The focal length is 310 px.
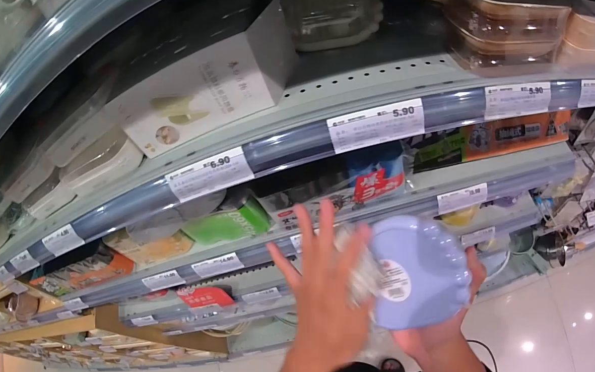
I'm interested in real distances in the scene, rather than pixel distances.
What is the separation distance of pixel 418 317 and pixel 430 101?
0.196 meters

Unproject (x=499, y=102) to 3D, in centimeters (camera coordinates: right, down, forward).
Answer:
(19.8, -9.3, 25.9)

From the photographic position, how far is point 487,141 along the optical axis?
0.438 m

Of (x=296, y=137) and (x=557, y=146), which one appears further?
(x=557, y=146)

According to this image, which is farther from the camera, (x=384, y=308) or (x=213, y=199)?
(x=213, y=199)

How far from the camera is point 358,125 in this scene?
0.917 feet

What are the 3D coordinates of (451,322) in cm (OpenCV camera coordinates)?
(13.2, 11.6, 22.6)

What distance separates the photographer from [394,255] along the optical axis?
23.2 cm

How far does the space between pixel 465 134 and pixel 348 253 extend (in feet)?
1.071

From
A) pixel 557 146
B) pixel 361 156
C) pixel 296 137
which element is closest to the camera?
pixel 296 137

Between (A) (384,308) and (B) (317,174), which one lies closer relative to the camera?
(A) (384,308)

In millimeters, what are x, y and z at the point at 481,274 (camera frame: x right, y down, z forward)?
(152, 71, 218)

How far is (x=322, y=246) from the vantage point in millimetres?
255

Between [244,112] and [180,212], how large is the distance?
0.174m

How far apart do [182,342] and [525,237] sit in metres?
1.566

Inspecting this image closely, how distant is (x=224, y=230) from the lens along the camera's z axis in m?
0.514

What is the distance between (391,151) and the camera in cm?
38.9

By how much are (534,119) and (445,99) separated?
0.977 ft

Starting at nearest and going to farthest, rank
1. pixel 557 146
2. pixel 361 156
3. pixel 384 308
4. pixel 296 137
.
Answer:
pixel 384 308 < pixel 296 137 < pixel 361 156 < pixel 557 146

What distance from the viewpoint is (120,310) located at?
77.0 cm

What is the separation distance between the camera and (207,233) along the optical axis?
1.672ft

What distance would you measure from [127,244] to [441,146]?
541mm

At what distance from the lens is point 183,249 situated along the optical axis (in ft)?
1.711
